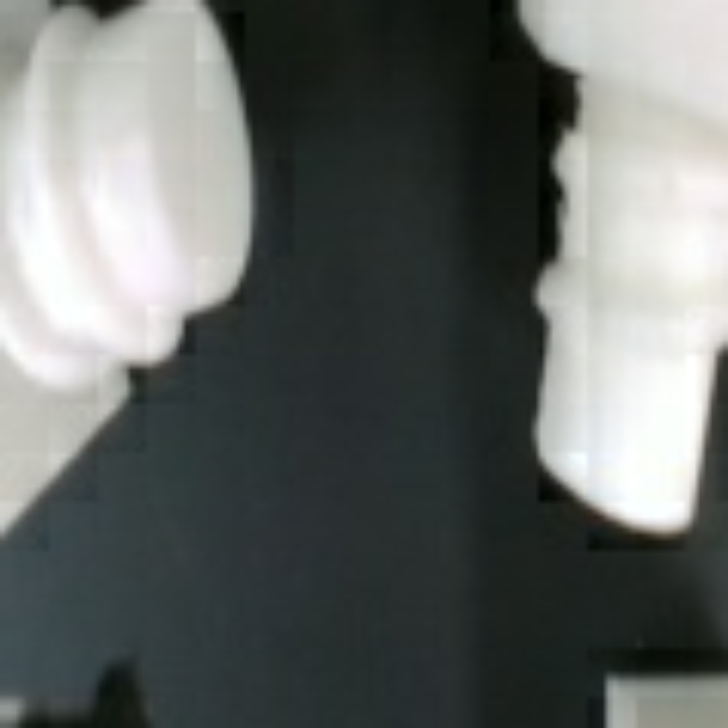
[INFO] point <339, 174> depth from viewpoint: 0.135 m
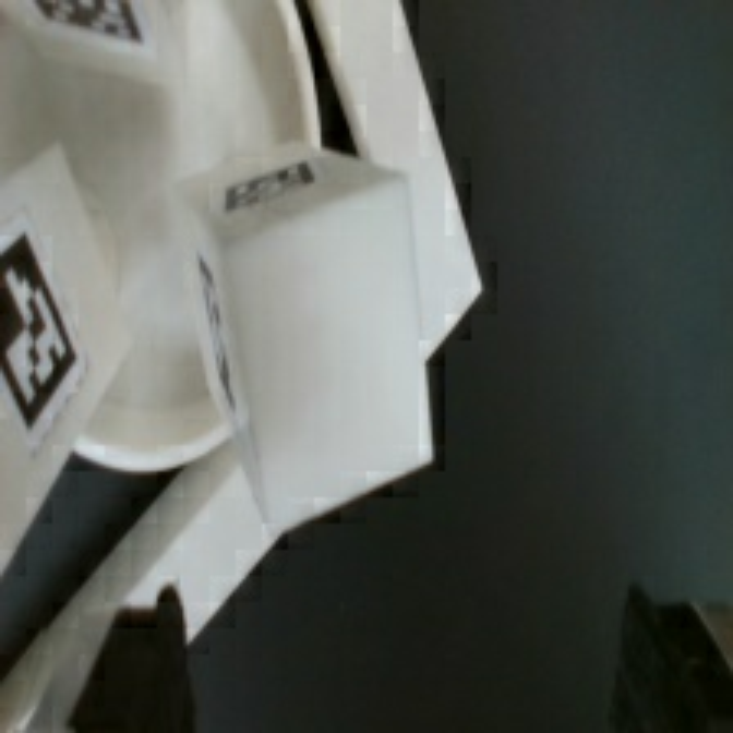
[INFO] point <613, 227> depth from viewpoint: 0.214 m
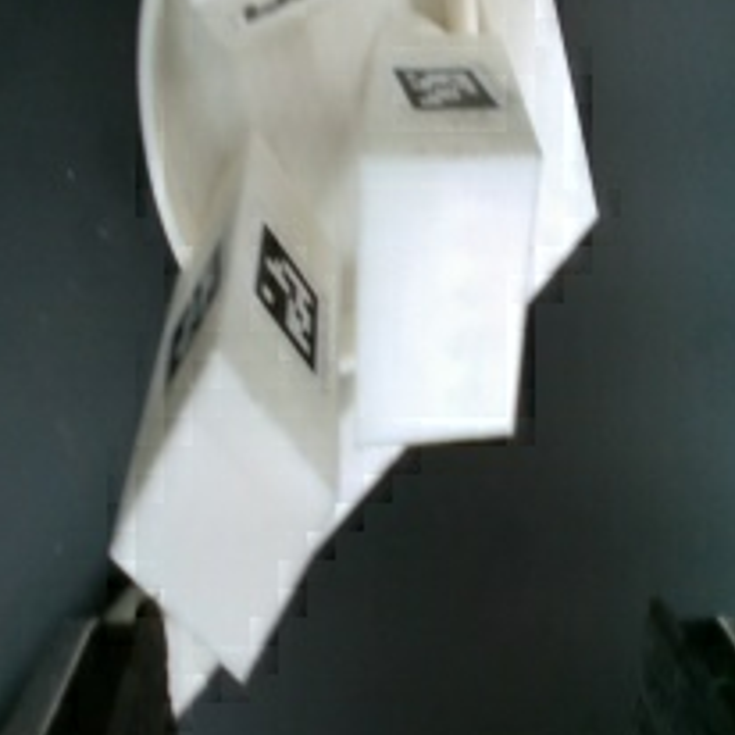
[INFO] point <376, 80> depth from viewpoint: 0.130 m
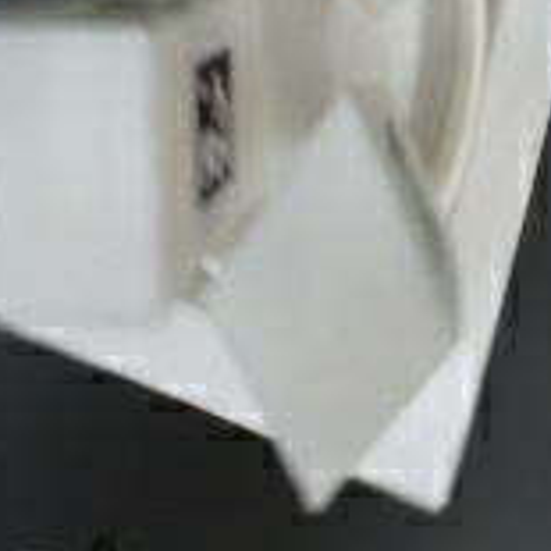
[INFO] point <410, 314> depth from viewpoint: 0.102 m
